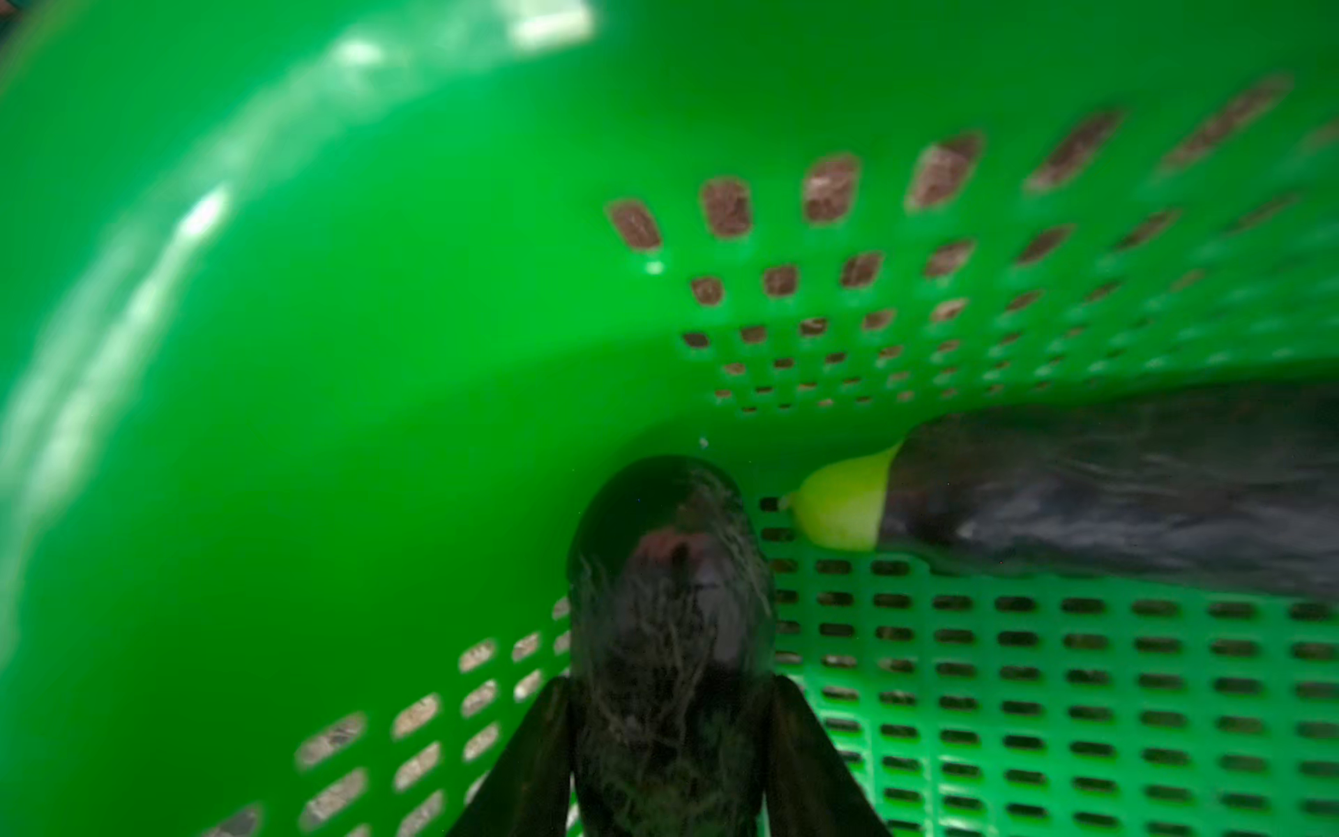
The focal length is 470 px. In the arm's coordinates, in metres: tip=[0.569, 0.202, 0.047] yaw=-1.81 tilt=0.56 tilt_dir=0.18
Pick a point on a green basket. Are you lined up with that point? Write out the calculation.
Green basket: at (736, 242)
Going straight down, the gripper lands at: (666, 698)
Offset right in the image ≈ 0.017 m
Offset up in the image ≈ 0.070 m
Image right, in the arm's axes = (cos(yaw), sin(yaw)) = (cos(-1.81), sin(-1.81)) = (-0.237, -0.972)
Image up, in the arm's axes = (-sin(yaw), cos(yaw)) = (0.972, -0.237)
Move = offset right * image right + offset up * image up = 0.017 * (-0.237, -0.972) + 0.070 * (0.972, -0.237) = (0.064, -0.033) m
New position = tip + move = (0.569, 0.202) + (0.064, -0.033) = (0.633, 0.169) m
Length of the move = sqrt(0.064^2 + (-0.033)^2) = 0.072 m
Lined up (within 0.02 m)? 0.072 >= 0.02, so no
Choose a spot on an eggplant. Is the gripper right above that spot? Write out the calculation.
Eggplant: at (1183, 486)
Going straight down, the gripper lands at: (666, 698)
Offset right in the image ≈ 0.089 m
Offset up in the image ≈ 0.042 m
Image right, in the arm's axes = (cos(yaw), sin(yaw)) = (cos(-1.81), sin(-1.81)) = (-0.237, -0.972)
Image up, in the arm's axes = (-sin(yaw), cos(yaw)) = (0.972, -0.237)
Move = offset right * image right + offset up * image up = 0.089 * (-0.237, -0.972) + 0.042 * (0.972, -0.237) = (0.020, -0.096) m
New position = tip + move = (0.569, 0.202) + (0.020, -0.096) = (0.589, 0.106) m
Length of the move = sqrt(0.020^2 + (-0.096)^2) = 0.098 m
Lined up (within 0.02 m)? 0.098 >= 0.02, so no
